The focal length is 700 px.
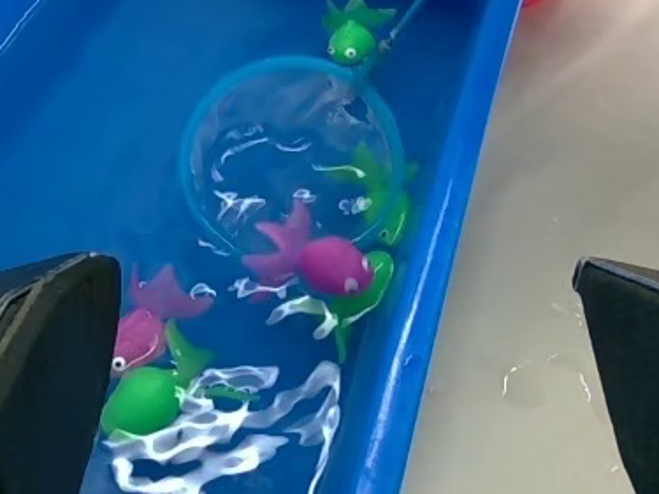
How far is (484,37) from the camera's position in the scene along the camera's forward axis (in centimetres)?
21.9

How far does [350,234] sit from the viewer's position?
228 mm

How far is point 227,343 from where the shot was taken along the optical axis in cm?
20.5

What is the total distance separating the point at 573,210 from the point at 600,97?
75 millimetres

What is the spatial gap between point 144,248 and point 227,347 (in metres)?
0.045

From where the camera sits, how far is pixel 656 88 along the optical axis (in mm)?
332

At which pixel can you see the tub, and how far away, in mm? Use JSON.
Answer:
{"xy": [413, 326], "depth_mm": 160}

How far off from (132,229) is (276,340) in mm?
62

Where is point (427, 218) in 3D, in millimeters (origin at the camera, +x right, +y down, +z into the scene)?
(25, -7, 177)

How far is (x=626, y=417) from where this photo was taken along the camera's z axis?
0.281ft

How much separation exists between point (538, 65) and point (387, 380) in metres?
0.230

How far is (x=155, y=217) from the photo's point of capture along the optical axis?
23.0cm

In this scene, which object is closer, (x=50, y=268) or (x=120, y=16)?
(x=50, y=268)

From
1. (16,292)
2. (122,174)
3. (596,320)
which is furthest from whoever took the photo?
(122,174)

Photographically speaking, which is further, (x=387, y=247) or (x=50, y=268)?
(x=387, y=247)

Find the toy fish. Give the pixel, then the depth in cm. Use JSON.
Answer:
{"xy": [322, 261], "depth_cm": 20.9}

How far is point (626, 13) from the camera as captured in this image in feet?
1.191

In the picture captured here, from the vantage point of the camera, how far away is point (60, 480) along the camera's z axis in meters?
0.073

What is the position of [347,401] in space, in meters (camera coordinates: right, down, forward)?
(0.005, 0.045, 0.196)

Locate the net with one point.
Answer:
(294, 153)
